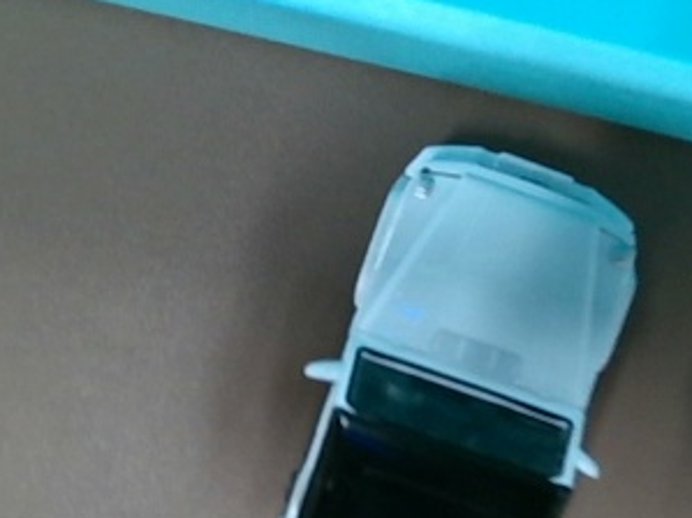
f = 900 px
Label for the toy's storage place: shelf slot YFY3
depth of the point at 359,461
Use a full sentence. In this image, the depth of the point at 359,461 is roughly 14.8 cm.
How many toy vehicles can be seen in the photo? one
Give the depth of the spot seen at 359,8 relative to the camera. Use a full sentence. The picture puts the spot seen at 359,8 at a depth of 12.0 cm.
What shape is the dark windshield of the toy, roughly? roughly rectangular
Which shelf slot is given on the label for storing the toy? YFY3
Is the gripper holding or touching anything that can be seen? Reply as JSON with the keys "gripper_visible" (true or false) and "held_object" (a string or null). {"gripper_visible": false, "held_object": null}
